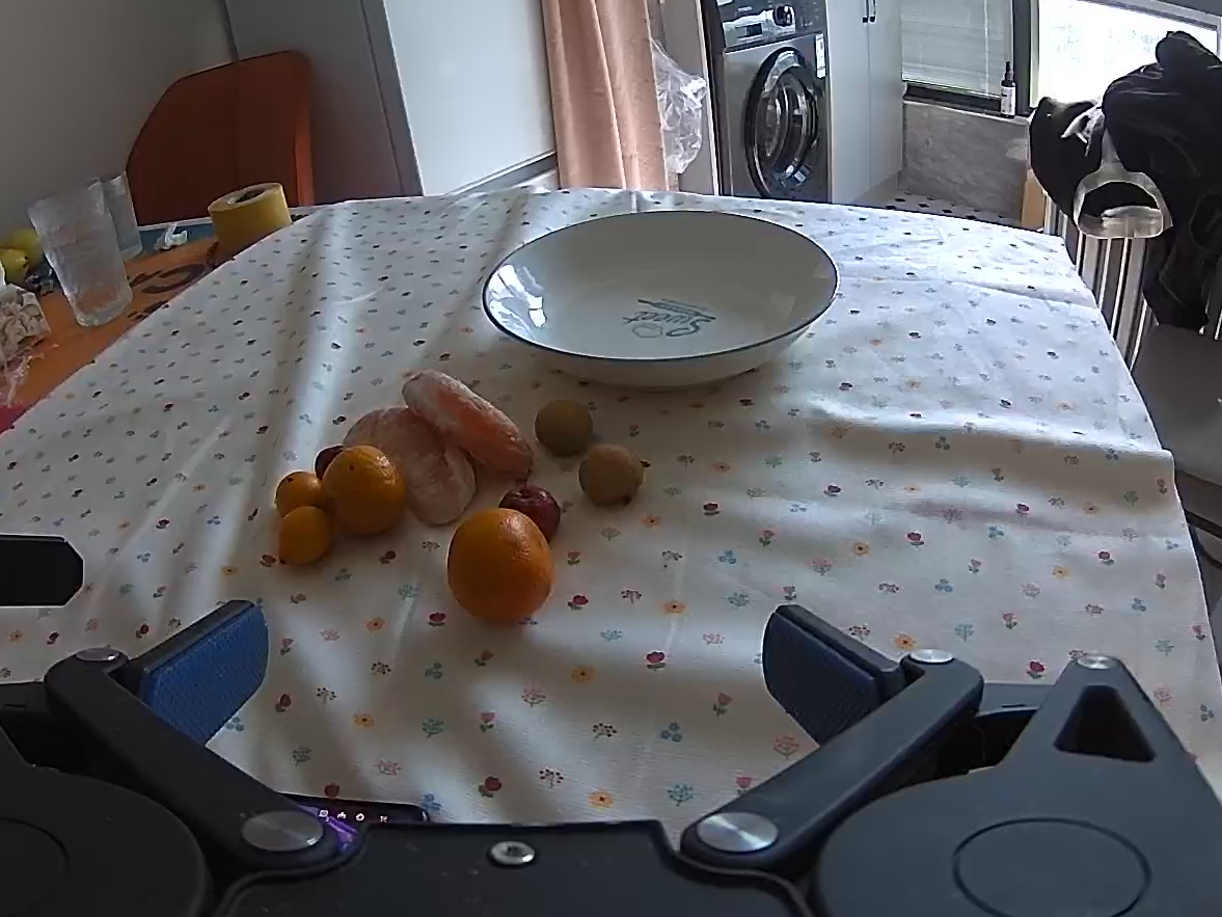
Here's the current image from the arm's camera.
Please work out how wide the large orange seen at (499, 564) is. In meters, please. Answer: 0.039 meters
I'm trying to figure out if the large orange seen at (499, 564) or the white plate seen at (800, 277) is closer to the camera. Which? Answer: The large orange
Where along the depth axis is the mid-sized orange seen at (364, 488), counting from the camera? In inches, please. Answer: 12.9 inches
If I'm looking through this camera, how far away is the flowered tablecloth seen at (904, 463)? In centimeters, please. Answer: 32.0 centimeters
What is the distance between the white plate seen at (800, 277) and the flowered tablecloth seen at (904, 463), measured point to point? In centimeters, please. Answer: 15.4 centimeters
